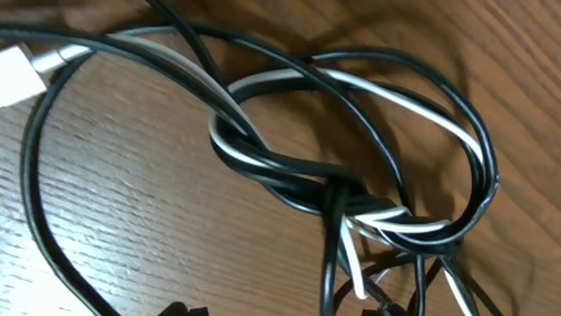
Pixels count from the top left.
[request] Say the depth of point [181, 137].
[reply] Around 6.4 in
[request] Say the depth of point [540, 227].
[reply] Around 9.6 in
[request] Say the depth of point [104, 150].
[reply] Around 6.1 in
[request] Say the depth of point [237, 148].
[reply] Around 5.6 in
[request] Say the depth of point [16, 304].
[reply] Around 6.5 in
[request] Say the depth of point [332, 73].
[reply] Around 6.7 in
